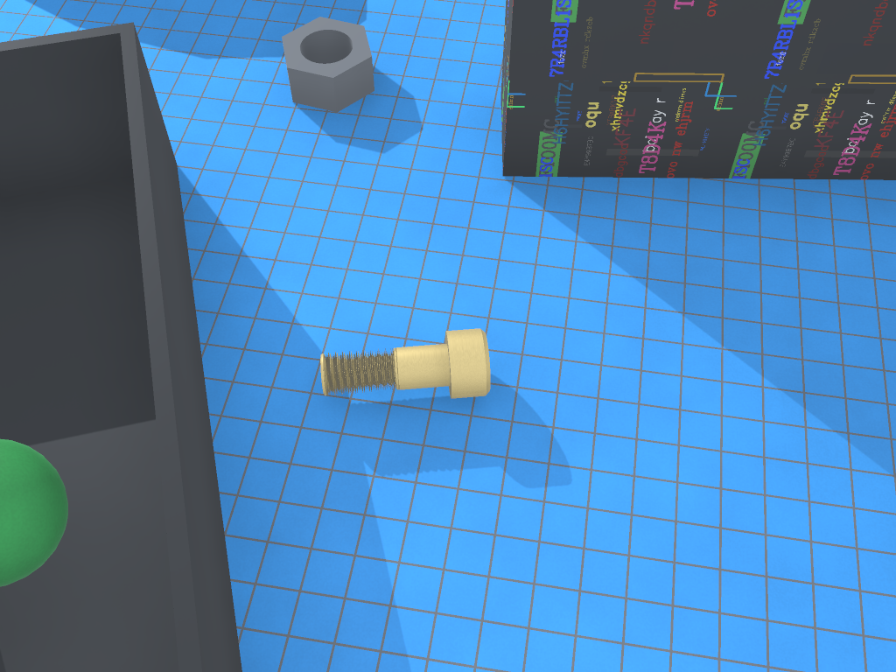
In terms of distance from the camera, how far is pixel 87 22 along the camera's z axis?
502 millimetres

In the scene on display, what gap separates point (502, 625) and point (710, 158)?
22.0cm

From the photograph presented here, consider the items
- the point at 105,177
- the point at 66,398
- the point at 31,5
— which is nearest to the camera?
the point at 66,398

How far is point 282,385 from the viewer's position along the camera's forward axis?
0.376 m

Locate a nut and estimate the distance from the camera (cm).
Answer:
[331, 78], 44.7 cm

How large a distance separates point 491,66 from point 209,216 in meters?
0.155

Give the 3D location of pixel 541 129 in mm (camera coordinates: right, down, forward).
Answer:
(39, -85, 416)

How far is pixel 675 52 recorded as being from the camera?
38.3cm

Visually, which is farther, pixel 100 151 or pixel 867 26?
pixel 100 151

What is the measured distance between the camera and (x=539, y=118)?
0.411m

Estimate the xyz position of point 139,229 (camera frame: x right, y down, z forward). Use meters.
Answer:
(-0.099, -0.034, 0.322)

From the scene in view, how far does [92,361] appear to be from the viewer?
1.244ft

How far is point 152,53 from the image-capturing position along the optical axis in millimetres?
488

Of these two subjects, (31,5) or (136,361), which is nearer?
(136,361)

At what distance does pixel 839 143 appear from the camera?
42.0 centimetres

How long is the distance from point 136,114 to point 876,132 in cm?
29.2

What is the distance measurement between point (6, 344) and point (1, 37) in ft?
0.638

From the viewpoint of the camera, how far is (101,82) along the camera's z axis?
1.296 ft
